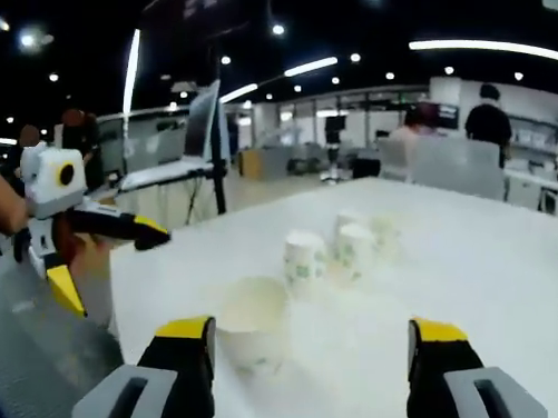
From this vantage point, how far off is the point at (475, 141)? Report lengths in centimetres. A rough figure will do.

75

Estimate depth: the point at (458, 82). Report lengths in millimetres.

3217

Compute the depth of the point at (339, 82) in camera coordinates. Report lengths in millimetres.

4785

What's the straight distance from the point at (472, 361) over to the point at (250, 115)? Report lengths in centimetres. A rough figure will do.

576

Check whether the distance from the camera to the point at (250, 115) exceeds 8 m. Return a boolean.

False

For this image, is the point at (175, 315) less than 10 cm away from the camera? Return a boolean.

False

